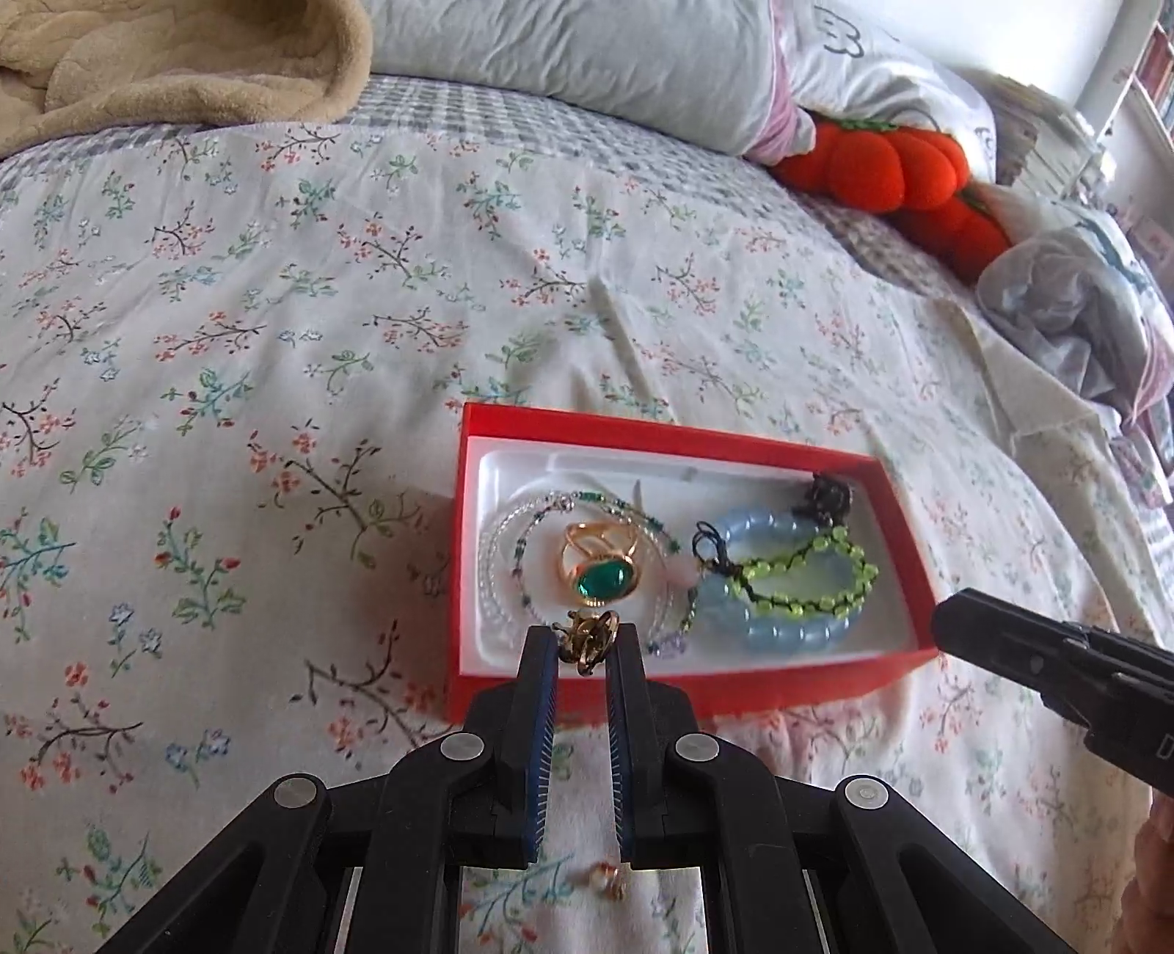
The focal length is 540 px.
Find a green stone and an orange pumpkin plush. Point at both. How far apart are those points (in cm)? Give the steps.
Green stone: at (596, 568), depth ≈ 16.0 cm
Orange pumpkin plush: at (880, 167), depth ≈ 59.7 cm
Offset across the image ≈ 65.6 cm
Depth offset = 59.7 - 16.0 = 43.7 cm
Distance = √(offset across the image² + depth offset²) = √(65.6² + 43.7²) = 78.8 cm
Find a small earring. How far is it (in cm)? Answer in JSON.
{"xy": [607, 875], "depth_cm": 14.7}
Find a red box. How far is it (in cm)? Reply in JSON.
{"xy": [735, 439], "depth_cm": 19.9}
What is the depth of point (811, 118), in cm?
60.1
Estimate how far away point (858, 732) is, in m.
0.196
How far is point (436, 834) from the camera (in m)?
0.060
